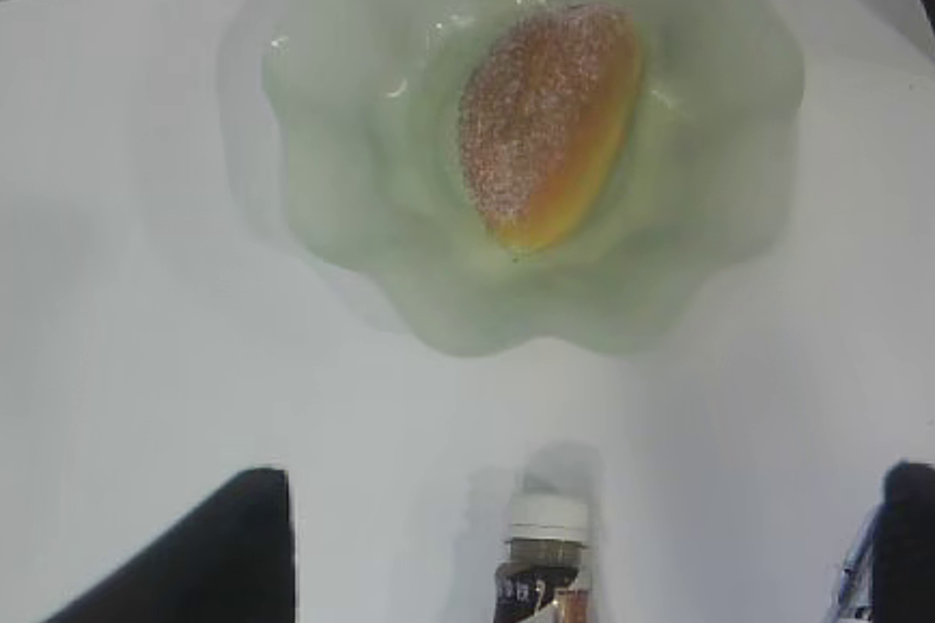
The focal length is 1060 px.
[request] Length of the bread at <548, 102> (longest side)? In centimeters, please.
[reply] Probably 10.3 centimeters.
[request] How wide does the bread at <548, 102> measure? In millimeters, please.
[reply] 68 millimeters wide.
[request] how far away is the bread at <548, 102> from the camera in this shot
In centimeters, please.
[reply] 41.3 centimeters or so.
